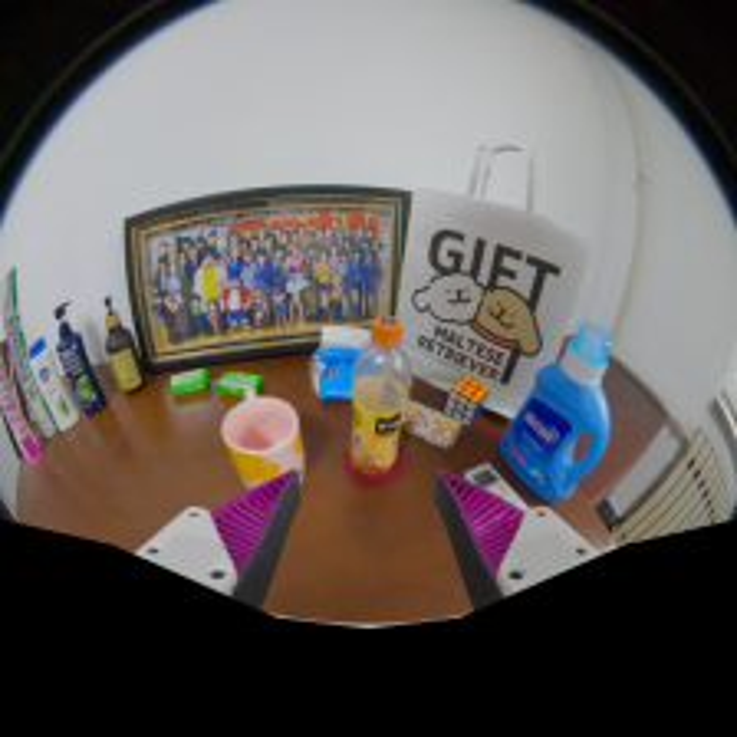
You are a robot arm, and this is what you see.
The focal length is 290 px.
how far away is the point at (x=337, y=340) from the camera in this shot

0.469 m

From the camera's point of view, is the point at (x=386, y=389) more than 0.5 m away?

Nope

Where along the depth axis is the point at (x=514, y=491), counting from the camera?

0.354 m

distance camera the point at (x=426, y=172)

0.583 m

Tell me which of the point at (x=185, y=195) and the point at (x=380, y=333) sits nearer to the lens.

The point at (x=380, y=333)

